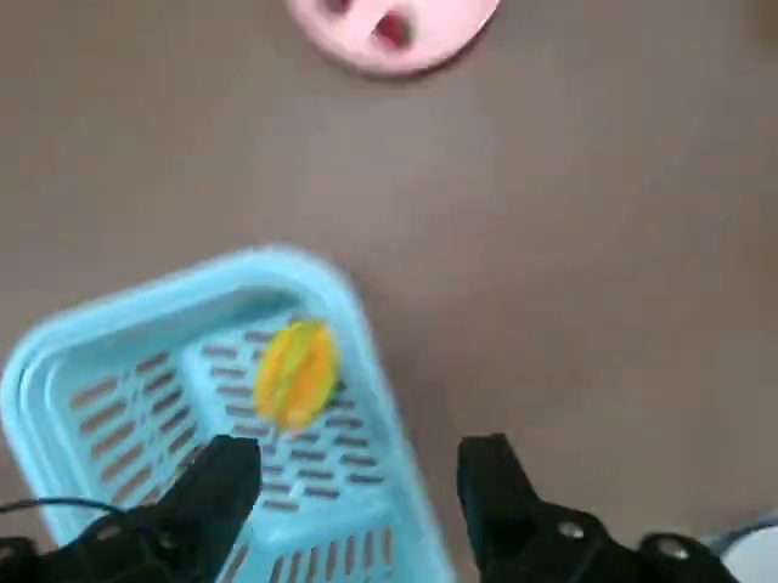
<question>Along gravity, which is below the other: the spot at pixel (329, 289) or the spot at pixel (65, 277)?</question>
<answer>The spot at pixel (65, 277).</answer>
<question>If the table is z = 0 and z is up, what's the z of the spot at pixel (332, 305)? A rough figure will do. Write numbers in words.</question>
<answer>Eighteen centimetres.</answer>
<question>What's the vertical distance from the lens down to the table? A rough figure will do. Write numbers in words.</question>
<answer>Forty-six centimetres.</answer>
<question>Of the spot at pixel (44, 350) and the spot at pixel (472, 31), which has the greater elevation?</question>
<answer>The spot at pixel (44, 350).</answer>
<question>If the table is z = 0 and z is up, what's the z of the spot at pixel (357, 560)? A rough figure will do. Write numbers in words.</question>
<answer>Six centimetres.</answer>
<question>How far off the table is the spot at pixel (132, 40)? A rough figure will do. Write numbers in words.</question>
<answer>Zero centimetres.</answer>
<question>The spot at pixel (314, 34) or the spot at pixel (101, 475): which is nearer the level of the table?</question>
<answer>The spot at pixel (314, 34).</answer>
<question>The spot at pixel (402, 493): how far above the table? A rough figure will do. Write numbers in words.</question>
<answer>Eighteen centimetres.</answer>
